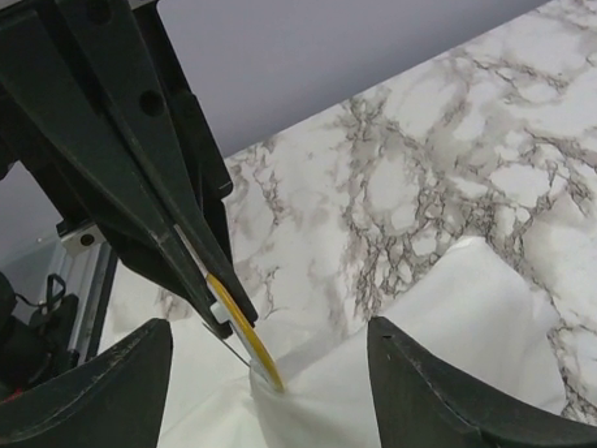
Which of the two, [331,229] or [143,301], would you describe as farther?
[143,301]

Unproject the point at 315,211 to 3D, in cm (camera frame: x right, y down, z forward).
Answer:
(1.7, -1.2, 54.2)

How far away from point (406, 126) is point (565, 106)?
6.16 inches

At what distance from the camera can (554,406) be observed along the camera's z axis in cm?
30.5

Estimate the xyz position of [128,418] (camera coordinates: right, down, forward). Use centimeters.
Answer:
(-3.6, 4.1, 10.3)

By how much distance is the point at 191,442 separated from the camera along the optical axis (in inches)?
15.75

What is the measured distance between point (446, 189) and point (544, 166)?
8.3cm

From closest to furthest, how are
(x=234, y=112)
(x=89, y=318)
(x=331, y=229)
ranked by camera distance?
(x=331, y=229), (x=89, y=318), (x=234, y=112)

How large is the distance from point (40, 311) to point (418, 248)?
1.553ft

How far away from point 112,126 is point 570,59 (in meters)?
0.507

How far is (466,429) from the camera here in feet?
0.222

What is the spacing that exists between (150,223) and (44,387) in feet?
0.269

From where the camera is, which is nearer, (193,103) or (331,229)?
(193,103)

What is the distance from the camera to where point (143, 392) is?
0.379 ft

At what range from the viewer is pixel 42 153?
189 millimetres

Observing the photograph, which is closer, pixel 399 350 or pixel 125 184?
pixel 399 350

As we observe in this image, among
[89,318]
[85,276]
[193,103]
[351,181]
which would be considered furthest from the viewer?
[85,276]

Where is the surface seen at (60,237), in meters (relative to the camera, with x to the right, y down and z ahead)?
(-0.103, 0.006, 0.218)

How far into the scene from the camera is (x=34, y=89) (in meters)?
0.163

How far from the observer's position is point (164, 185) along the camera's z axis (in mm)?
172

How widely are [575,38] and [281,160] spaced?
0.344 meters

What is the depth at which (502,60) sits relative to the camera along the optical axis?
580 mm

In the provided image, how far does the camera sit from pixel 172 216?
0.172 m
